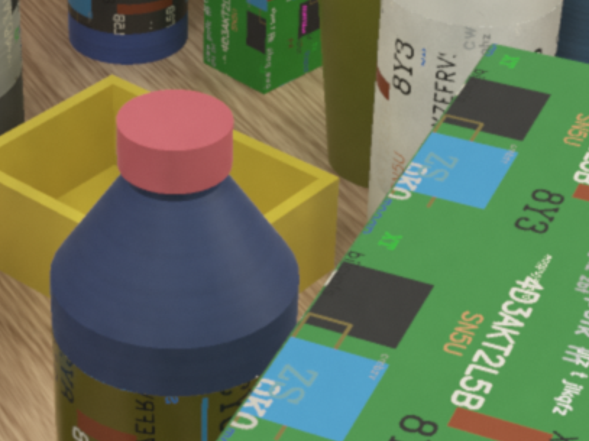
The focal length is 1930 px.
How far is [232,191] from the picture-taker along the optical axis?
1.649ft

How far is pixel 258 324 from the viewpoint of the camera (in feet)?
1.641

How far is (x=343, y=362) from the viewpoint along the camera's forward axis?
0.323 m

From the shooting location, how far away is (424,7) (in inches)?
24.83

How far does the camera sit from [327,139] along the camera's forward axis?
2.508 ft

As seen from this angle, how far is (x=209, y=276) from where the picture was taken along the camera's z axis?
1.620ft

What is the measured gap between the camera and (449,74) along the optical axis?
2.097ft
